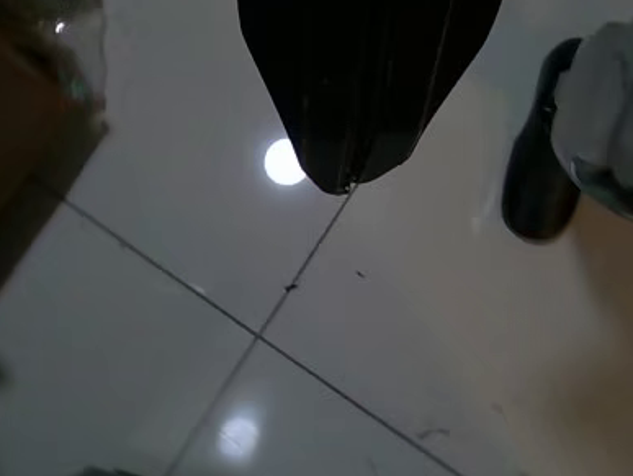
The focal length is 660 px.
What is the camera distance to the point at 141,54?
2.313 ft

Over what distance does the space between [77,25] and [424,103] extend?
2.380ft

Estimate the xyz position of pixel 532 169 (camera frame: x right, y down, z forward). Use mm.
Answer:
(189, -60, 587)

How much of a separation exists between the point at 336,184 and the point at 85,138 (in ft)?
2.259

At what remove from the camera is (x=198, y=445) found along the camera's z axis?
692mm

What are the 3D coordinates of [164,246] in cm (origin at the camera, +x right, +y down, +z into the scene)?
(-16.5, 0.9, 71.2)

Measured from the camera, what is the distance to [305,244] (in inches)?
26.72

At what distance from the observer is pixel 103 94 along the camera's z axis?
721 mm

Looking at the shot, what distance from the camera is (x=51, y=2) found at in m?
0.721

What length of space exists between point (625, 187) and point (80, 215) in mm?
591

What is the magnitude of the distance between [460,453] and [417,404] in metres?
0.059

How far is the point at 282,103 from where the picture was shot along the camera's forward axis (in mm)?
84

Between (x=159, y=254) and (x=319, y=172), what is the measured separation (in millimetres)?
644

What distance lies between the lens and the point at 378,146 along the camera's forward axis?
0.290ft

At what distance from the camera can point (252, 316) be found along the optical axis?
2.254ft

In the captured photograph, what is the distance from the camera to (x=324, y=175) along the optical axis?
0.309 feet

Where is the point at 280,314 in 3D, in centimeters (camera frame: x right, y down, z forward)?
(-3.7, 7.9, 68.0)

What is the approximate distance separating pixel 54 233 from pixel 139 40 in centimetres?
23.8
